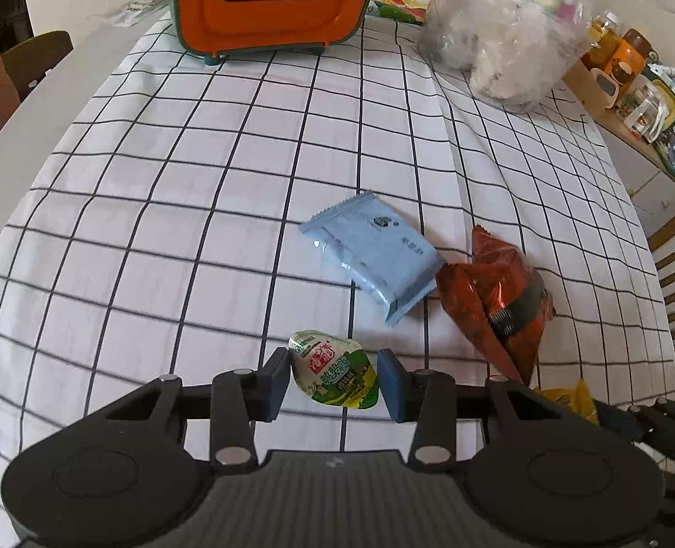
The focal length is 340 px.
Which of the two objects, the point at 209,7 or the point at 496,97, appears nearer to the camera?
the point at 209,7

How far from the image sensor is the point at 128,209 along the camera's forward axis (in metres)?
0.19

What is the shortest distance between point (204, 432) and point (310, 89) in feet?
0.94

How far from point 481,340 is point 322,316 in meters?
0.09

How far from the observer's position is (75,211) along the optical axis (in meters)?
0.18

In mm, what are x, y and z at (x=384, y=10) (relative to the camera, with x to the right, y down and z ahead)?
(72, -392, 390)

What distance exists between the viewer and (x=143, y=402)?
78 mm

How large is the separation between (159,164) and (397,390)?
0.22 m

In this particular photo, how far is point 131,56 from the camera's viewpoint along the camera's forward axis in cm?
26.1

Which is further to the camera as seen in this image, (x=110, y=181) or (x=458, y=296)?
(x=110, y=181)

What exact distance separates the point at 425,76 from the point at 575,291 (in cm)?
27.8

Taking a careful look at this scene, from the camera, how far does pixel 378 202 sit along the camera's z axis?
0.745 feet

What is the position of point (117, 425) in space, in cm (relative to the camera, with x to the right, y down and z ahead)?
(-5.1, 3.5, 6.1)

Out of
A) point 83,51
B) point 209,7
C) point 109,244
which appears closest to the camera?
point 109,244

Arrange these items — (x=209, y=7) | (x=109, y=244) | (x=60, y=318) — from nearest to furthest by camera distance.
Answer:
1. (x=60, y=318)
2. (x=109, y=244)
3. (x=209, y=7)

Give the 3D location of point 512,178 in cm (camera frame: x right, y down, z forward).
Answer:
(17.0, -9.2, 28.9)

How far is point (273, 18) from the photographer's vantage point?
0.25 meters

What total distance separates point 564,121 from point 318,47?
0.38 metres

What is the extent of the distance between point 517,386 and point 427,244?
0.13 meters

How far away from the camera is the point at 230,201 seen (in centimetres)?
21.2

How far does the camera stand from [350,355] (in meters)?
0.14

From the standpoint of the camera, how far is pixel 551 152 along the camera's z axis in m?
0.34

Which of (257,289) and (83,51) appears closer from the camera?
(257,289)
